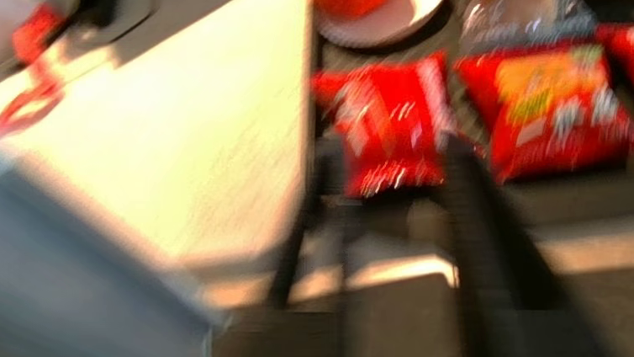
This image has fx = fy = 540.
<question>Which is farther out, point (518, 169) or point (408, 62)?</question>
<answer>Point (408, 62)</answer>
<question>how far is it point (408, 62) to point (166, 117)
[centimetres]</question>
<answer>20.4 cm</answer>
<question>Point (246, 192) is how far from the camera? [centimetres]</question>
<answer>38.7 cm</answer>
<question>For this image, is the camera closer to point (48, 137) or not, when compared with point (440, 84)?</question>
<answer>No</answer>
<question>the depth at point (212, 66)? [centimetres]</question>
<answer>47.3 cm</answer>
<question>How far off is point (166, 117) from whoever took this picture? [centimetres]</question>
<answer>45.5 cm</answer>
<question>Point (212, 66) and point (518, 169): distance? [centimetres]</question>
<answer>28.2 cm</answer>
